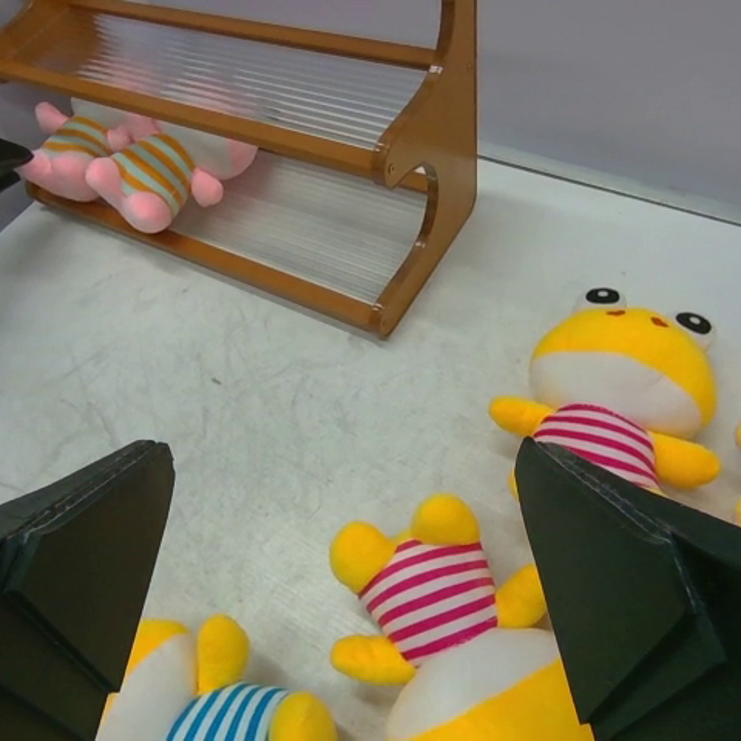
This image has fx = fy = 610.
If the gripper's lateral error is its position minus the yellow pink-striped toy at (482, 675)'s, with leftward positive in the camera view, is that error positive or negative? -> positive
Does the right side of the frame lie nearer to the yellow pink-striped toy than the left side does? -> yes
